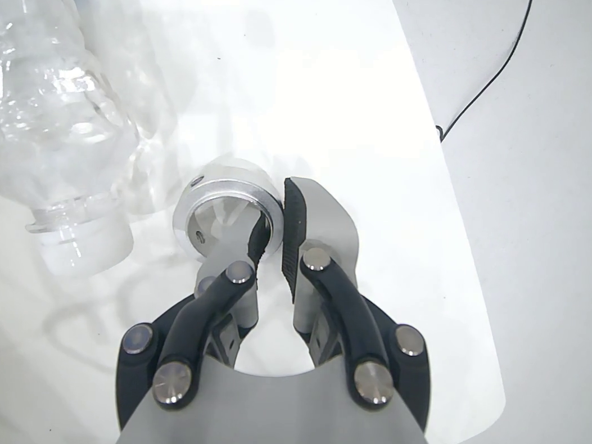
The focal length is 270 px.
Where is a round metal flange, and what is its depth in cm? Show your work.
Position in the image: (222, 190)
Opposite edges: (173, 212), (281, 207)
Size in pixels = sqrt((281 - 173)**2 + (212 - 207)**2) = 108 px
Real size ~ 4.5 cm
Distance = focal length * real size / size in pixels = 270 * 4.5 / 108 = 11.2 cm
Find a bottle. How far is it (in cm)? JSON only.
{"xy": [47, 138], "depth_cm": 7.8}
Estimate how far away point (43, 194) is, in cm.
8.4
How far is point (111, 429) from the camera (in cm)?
18.0
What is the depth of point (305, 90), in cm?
12.4
